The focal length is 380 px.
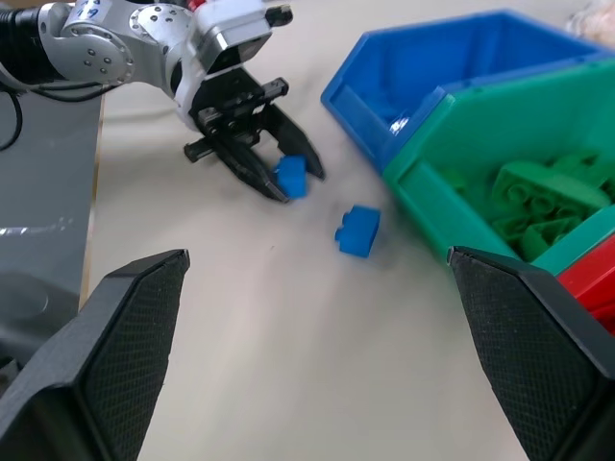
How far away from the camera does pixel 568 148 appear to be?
0.894ft

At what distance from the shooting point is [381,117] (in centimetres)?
29.9

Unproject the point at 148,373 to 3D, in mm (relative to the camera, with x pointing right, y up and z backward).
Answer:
(-30, -28, -74)

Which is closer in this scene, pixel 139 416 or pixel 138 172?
pixel 139 416

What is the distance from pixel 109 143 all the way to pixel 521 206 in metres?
0.36

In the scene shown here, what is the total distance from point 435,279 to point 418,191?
0.178ft

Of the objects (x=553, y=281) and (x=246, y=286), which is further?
(x=246, y=286)

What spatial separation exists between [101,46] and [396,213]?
0.825 ft

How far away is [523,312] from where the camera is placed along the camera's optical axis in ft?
0.23

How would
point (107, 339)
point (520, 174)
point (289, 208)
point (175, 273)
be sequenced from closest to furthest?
point (107, 339) < point (175, 273) < point (520, 174) < point (289, 208)

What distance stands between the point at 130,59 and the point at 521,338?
1.046 feet

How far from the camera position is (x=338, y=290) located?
230 millimetres

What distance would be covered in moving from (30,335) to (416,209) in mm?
386

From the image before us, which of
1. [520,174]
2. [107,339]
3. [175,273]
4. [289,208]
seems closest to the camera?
[107,339]

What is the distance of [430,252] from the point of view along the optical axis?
242 mm

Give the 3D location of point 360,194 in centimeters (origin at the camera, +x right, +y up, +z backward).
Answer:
(4.5, 2.7, -29.2)

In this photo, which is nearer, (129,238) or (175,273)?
(175,273)

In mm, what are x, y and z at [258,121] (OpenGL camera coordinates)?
(-36, 90, -317)

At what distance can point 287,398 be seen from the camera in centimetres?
18.7

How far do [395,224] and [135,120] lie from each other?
0.30m

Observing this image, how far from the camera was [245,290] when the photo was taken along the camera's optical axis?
236 mm

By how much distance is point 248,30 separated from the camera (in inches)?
9.08

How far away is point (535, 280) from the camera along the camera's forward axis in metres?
0.07
